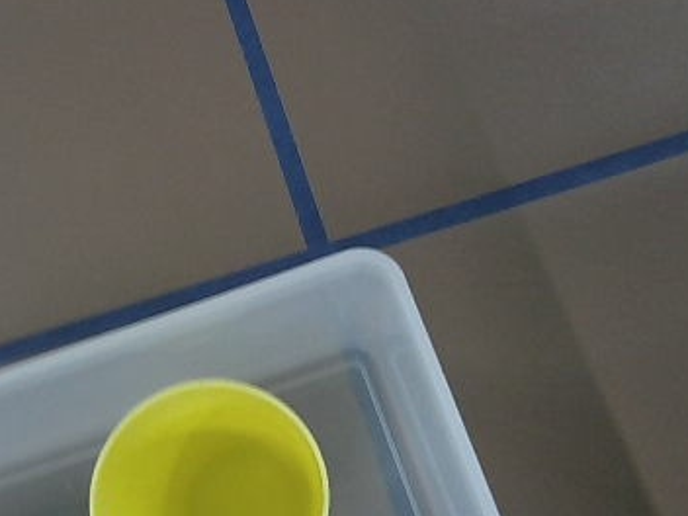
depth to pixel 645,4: 16.1 inches
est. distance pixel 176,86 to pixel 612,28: 7.6 inches
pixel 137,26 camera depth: 16.0 inches
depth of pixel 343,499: 14.1 inches
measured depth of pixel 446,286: 15.0 inches
